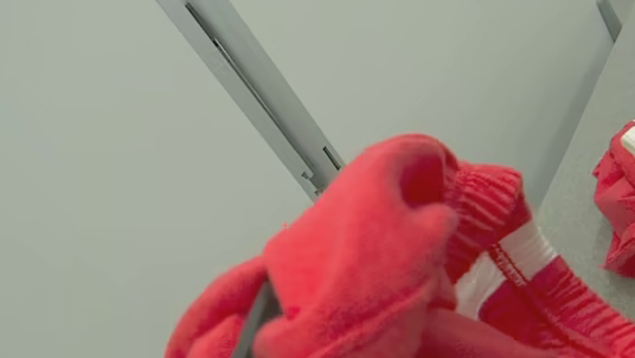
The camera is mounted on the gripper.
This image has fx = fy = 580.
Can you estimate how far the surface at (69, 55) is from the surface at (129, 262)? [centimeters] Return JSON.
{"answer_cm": 20.2}
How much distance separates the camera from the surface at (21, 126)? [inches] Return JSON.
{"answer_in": 19.8}
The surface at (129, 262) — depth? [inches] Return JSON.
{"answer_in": 21.3}
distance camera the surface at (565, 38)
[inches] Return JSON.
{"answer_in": 47.8}
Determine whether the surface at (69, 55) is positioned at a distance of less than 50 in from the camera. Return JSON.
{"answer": true}
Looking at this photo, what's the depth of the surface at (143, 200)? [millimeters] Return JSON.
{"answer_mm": 566}
